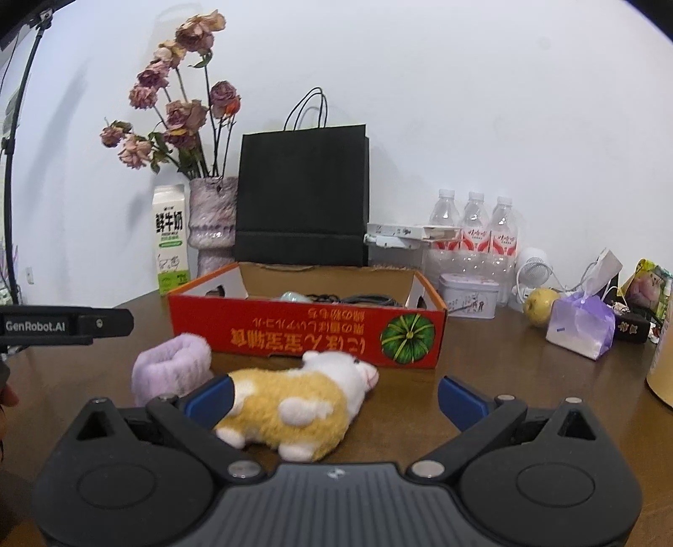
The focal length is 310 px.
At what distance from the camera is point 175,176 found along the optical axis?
69.9 cm

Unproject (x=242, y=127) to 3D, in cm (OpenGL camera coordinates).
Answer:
(-22.6, 41.7, -63.3)

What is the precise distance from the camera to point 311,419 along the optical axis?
0.181 metres

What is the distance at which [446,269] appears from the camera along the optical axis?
1.922 ft

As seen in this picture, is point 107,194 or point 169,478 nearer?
point 169,478

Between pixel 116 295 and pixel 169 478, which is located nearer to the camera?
pixel 169 478

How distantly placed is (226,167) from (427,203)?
473 mm

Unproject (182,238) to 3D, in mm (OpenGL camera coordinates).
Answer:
(-322, 135, -587)

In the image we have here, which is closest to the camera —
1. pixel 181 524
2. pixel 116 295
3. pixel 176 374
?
pixel 181 524

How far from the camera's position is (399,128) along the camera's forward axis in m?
0.573

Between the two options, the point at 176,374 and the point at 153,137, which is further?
the point at 153,137

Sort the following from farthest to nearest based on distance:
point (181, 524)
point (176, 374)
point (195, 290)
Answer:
point (195, 290) → point (176, 374) → point (181, 524)

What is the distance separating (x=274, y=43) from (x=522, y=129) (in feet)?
2.011

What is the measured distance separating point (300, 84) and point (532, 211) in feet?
1.925

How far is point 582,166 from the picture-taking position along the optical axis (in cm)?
49.7

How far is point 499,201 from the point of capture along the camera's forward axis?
550 millimetres

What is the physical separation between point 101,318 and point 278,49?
742 millimetres

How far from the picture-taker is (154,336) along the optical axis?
1.302 ft

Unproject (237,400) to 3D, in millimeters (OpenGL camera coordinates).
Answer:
(-67, -64, -195)

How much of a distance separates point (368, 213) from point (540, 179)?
1.310 feet

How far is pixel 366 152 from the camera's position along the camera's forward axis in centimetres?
49.6

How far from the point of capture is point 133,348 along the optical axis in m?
0.354

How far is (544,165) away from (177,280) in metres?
0.833
